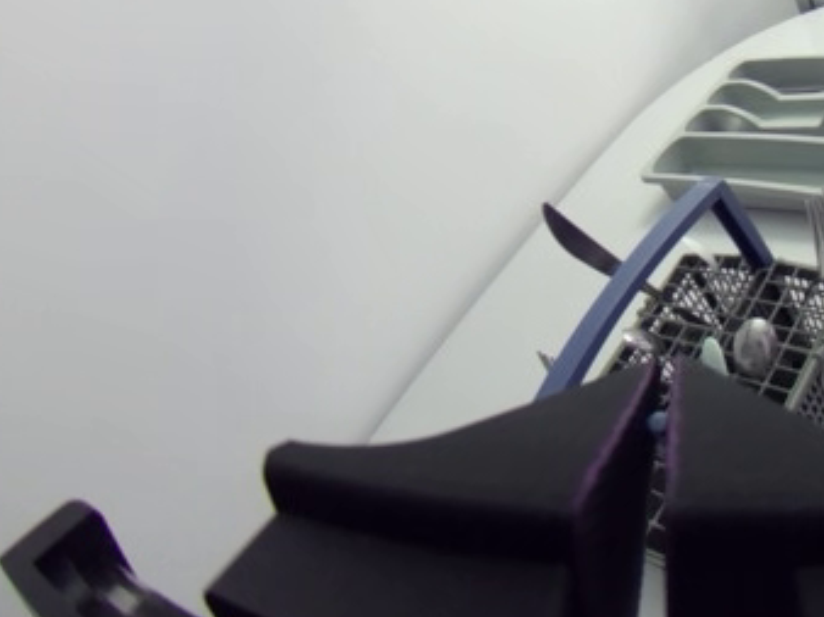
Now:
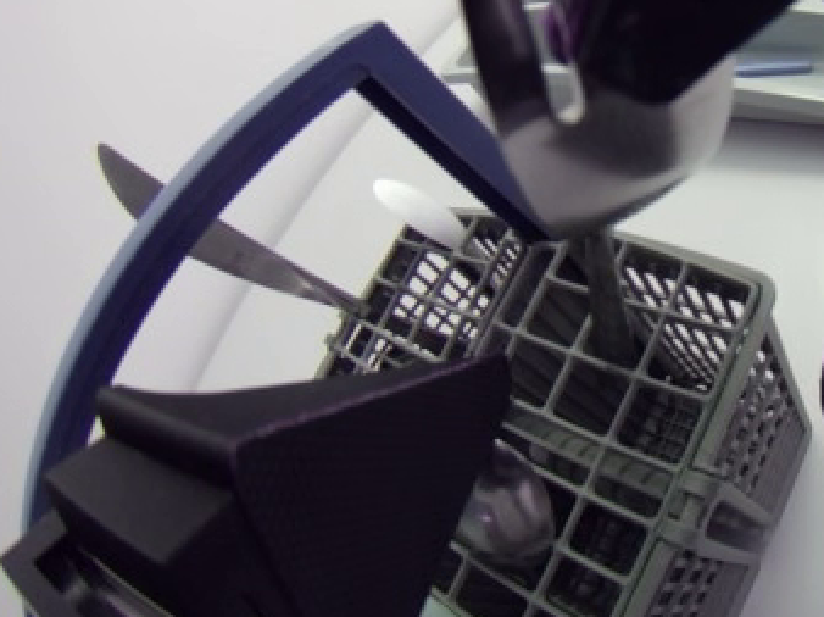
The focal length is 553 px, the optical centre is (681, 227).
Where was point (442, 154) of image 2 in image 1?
[732, 227]
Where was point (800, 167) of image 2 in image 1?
out of view
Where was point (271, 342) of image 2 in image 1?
[497, 351]
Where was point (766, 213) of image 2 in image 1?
out of view
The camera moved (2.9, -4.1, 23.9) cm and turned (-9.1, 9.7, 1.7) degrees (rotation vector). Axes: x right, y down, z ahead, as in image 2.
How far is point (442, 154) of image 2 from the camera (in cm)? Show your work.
Same point in image 1: (732, 227)
Lens distortion: too large to triangulate
Depth by eye: about 12.5 cm
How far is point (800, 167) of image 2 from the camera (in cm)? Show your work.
Same point in image 1: out of view, so can't triangulate
Depth by eye: about 31.1 cm
